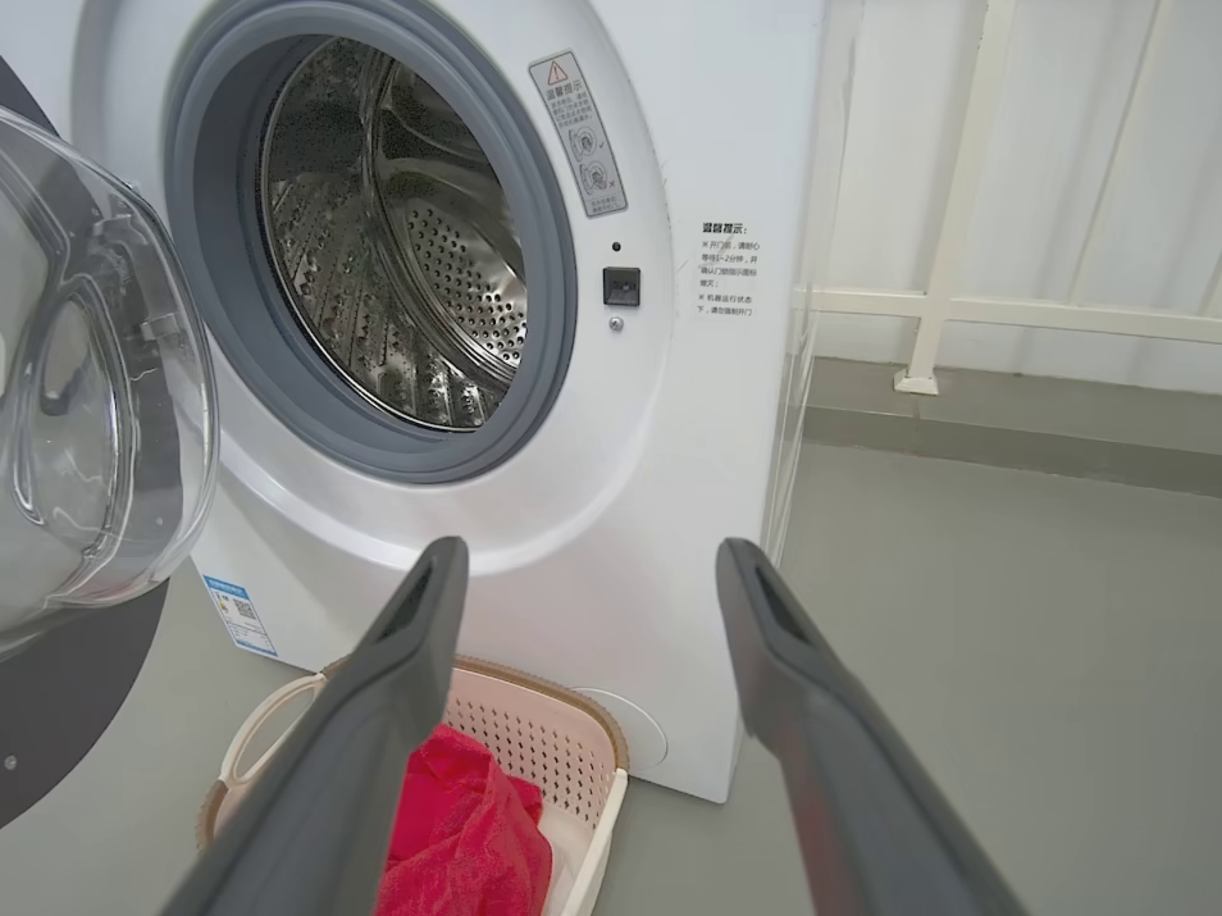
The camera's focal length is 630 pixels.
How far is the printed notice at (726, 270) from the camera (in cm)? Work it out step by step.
Actual size ≈ 4.7 cm
Edge pixels: (723, 318), (731, 222)
Apparent size = √((731 − 723)² + (318 − 222)²) = 96 px
Depth = focal length × actual size ÷ apparent size = 630 × 4.7 ÷ 96 = 30.8 cm
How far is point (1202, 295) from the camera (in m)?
0.921
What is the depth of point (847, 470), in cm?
101.9
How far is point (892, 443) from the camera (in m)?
1.050
